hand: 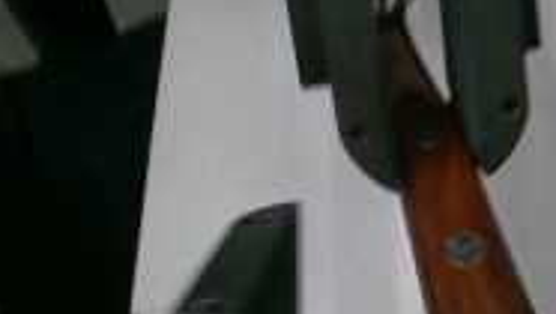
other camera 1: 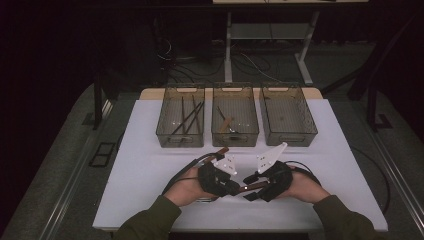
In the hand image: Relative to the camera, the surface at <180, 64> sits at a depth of 0.215 meters.
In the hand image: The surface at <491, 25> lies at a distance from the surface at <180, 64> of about 0.133 meters.
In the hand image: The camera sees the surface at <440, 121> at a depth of 0.110 meters.
